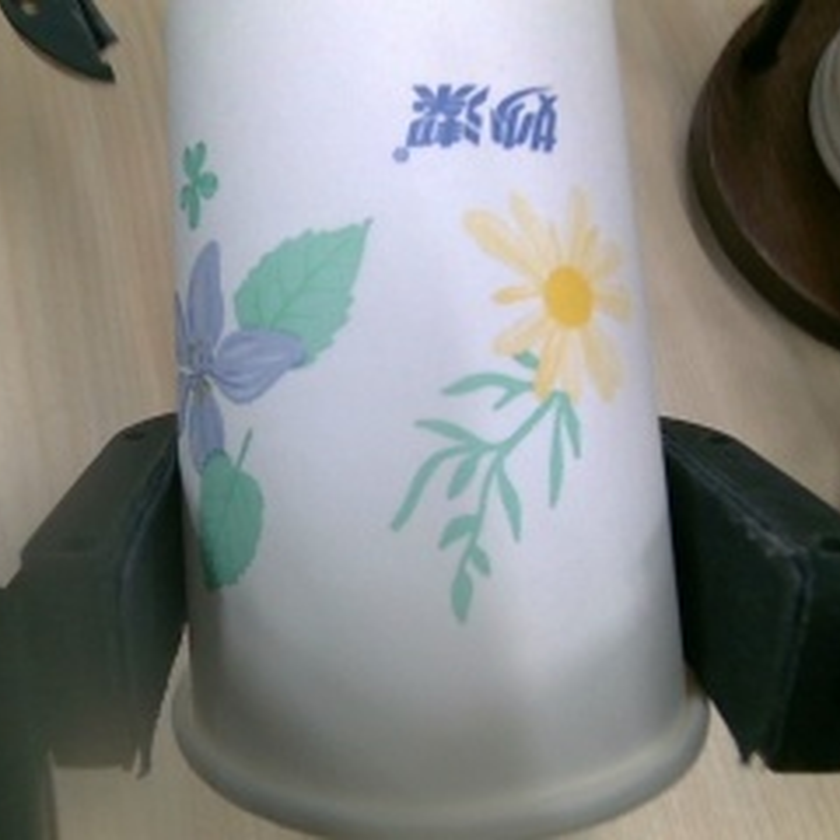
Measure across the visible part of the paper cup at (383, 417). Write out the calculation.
Real span ≈ 4.3 cm
Edges: (184, 419), (656, 415)
Span in the image = √((656 - 184)² + (419 - 415)²) = 472 px
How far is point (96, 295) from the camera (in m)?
0.187
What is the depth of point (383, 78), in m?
0.061
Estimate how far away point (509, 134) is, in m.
0.061
